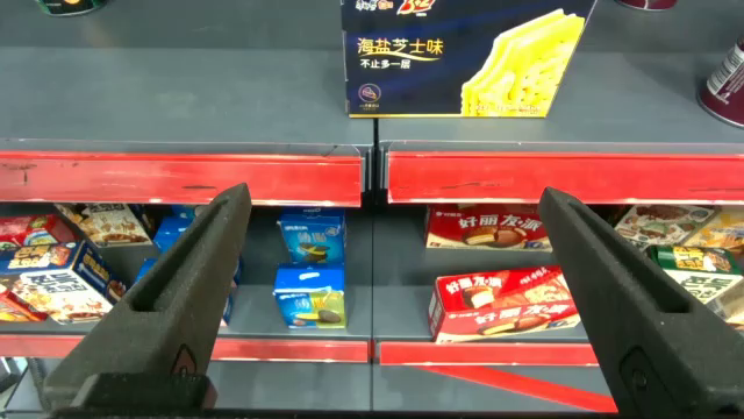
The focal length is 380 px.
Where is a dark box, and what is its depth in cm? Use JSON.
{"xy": [466, 58], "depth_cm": 25.0}
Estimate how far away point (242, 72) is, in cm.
33.1
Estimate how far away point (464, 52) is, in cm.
24.7
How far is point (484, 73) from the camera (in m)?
0.258
